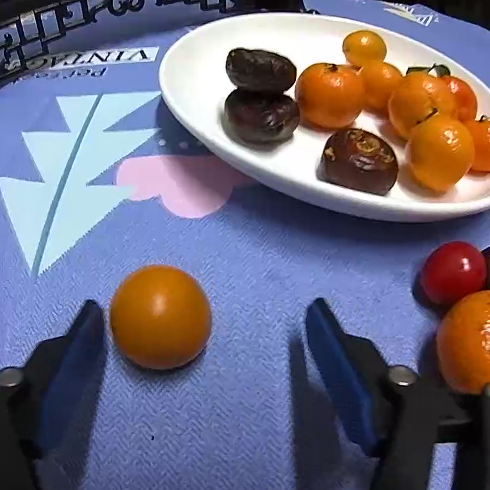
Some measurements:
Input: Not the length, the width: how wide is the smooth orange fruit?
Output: 0.035 meters
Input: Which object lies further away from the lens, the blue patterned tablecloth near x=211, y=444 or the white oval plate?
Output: the white oval plate
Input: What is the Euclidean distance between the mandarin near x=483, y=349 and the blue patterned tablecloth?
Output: 0.101 meters
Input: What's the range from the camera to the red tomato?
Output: 0.121 meters
